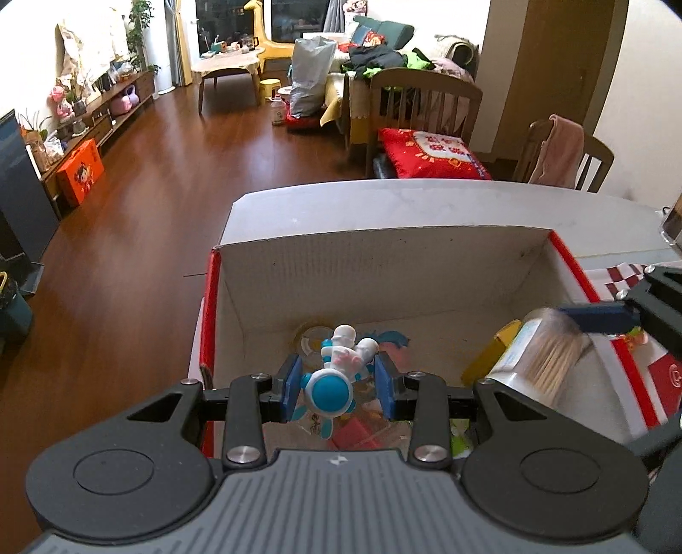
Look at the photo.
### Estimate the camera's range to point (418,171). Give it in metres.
Roughly 0.901m.

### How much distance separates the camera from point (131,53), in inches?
It's about 93.9in away.

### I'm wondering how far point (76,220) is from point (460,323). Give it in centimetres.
I get 224.3cm.

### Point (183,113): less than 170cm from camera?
no

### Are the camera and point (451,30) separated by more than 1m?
yes

